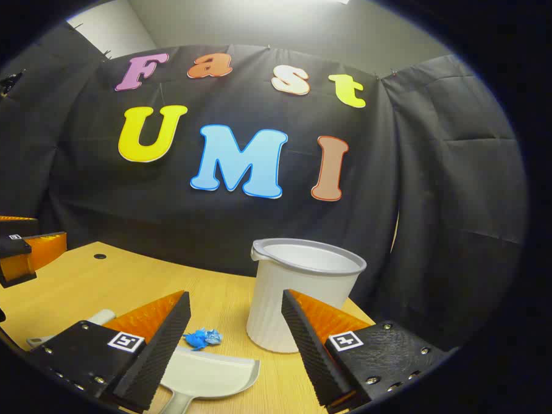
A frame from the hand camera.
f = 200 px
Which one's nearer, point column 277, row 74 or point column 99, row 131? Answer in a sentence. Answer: In the comparison between point column 277, row 74 and point column 99, row 131, the closer to the camera is point column 99, row 131.
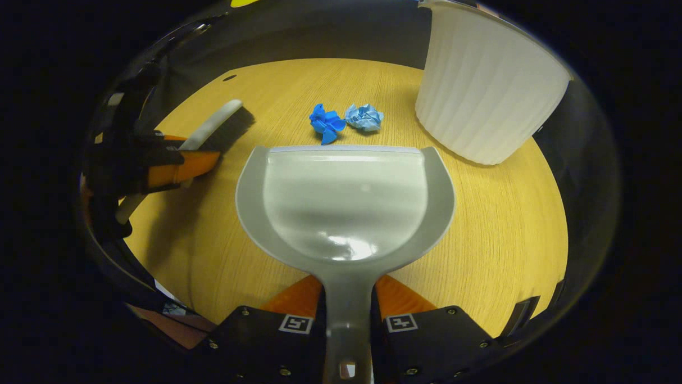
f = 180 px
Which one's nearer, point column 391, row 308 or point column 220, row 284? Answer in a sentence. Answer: In the comparison between point column 391, row 308 and point column 220, row 284, the closer to the camera is point column 391, row 308.
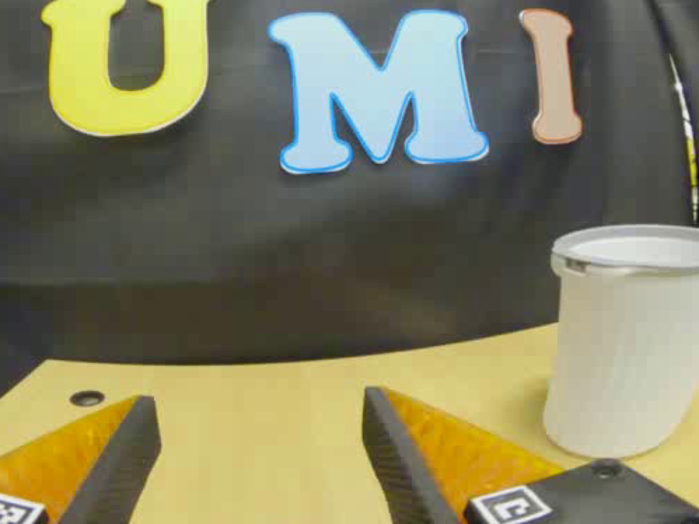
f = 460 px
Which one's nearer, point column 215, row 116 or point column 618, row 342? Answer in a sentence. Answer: In the comparison between point column 215, row 116 and point column 618, row 342, the closer to the camera is point column 618, row 342.
